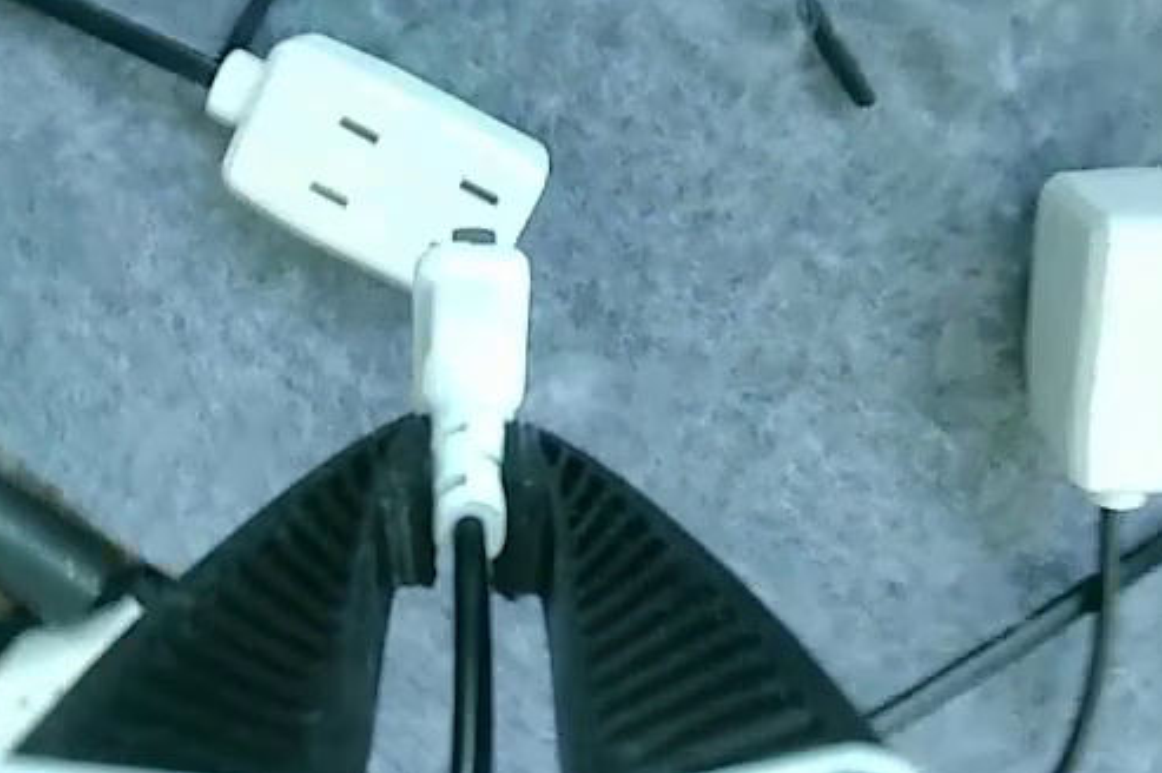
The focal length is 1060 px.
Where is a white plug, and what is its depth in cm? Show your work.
Pixel: (1137, 250)
Opposite edges: (1099, 503), (1147, 167)
Size in pixels = sqrt((1147 - 1099)^2 + (503 - 167)^2) = 339 px
Physical size: about 5.5 cm
Depth = focal length * physical size / size in pixels = 1060 * 5.5 / 339 = 17.2 cm
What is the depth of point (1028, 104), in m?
0.183
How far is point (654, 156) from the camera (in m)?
0.188
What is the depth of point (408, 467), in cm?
12.0
